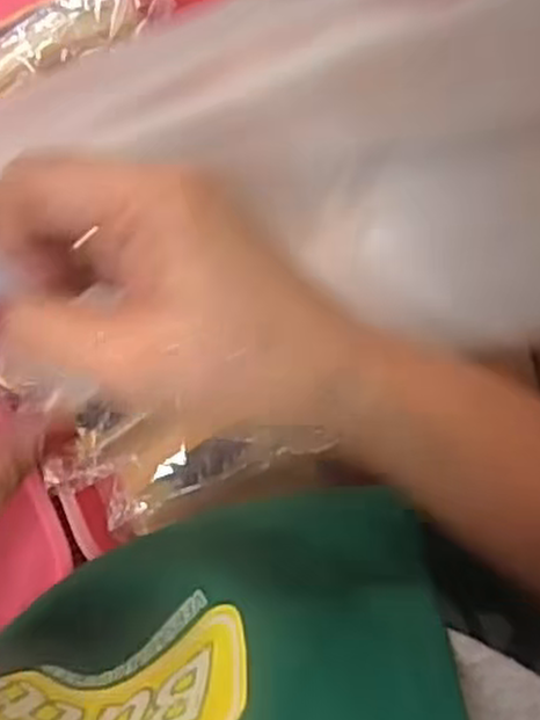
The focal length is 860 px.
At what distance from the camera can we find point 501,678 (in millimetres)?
231

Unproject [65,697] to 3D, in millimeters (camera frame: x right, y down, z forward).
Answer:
(-63, 101, 275)

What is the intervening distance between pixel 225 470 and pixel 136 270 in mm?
210

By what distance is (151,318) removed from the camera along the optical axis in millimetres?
220

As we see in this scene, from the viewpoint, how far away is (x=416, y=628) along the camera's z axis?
245mm

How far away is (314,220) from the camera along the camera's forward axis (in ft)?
1.103

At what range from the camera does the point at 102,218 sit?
22.3cm

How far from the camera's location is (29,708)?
0.260 metres

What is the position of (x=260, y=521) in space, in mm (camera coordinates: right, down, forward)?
(-5, 60, 345)

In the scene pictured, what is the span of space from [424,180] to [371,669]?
0.622ft

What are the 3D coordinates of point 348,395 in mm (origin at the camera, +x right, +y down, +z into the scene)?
(21, 9, 236)

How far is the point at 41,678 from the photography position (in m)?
0.281

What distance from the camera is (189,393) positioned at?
8.81 inches

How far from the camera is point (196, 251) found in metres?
0.221

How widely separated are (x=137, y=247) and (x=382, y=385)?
0.251 ft
